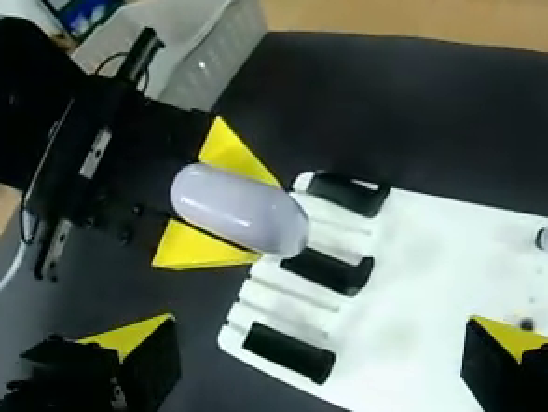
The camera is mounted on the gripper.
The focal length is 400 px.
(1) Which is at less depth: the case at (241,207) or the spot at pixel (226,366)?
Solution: The case at (241,207)
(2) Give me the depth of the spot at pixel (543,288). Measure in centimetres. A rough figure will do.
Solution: Roughly 20 cm
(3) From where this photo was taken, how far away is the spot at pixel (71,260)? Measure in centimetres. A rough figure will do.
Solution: Roughly 42 cm
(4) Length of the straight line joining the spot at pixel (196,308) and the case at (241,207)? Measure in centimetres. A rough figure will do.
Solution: Roughly 21 cm
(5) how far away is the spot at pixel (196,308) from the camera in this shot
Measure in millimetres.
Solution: Roughly 313 mm
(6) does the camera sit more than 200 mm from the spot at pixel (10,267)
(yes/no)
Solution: Yes
